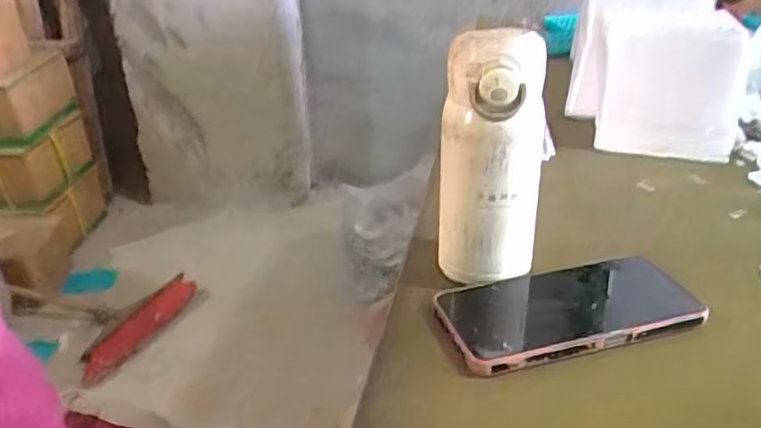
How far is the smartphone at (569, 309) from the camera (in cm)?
44.2
